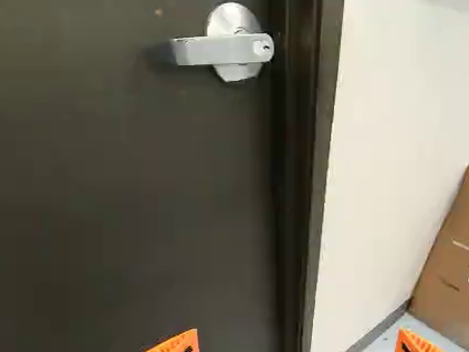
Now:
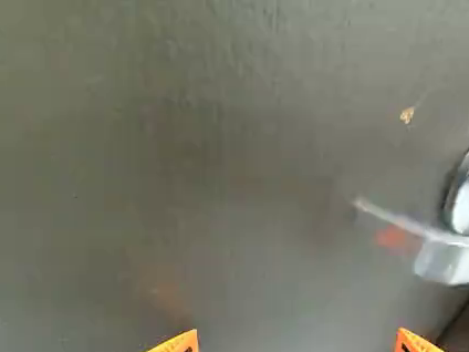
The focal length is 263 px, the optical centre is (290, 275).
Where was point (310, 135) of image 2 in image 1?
[112, 20]
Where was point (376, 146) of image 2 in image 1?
[149, 25]
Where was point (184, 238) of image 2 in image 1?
[66, 80]
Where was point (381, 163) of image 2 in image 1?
[157, 35]
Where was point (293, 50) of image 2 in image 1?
out of view
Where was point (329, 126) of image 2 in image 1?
[120, 15]
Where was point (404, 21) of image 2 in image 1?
out of view
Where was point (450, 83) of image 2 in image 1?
out of view
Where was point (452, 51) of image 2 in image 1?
out of view
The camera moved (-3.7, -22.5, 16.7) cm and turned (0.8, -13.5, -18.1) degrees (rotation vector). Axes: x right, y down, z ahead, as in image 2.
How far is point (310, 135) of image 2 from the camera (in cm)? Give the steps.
Match in image 1: (112, 20)
Lens distortion: too large to triangulate
Estimated depth ≈ 11.7 cm
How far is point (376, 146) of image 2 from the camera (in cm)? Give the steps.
Match in image 1: (149, 25)
Lens distortion: too large to triangulate
Estimated depth ≈ 13.0 cm
